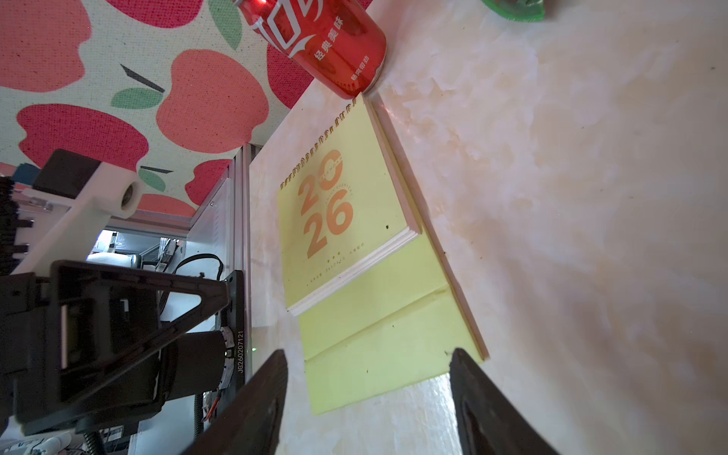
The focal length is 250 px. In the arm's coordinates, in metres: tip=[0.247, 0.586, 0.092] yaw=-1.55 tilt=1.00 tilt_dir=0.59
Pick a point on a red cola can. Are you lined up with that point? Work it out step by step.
Red cola can: at (327, 33)
Where the gripper would land if lowered straight down: (447, 347)
Error right in the image ≈ -0.046 m
Error up in the image ≈ 0.202 m
Image right, in the arm's axes = (cos(yaw), sin(yaw)) = (cos(-1.55), sin(-1.55)) = (0.021, -1.000)
Image up, in the arm's axes = (-sin(yaw), cos(yaw)) = (1.000, 0.021)
Move = error right × image right + error up × image up = -0.046 × (0.021, -1.000) + 0.202 × (1.000, 0.021) = (0.201, 0.050) m
Goal = tip + move = (0.247, 0.586) + (0.201, 0.050) = (0.448, 0.636) m
Length of the move = √(0.201² + 0.050²) = 0.207 m
Lined up (within 0.02 m)? 0.207 ≥ 0.02, so no
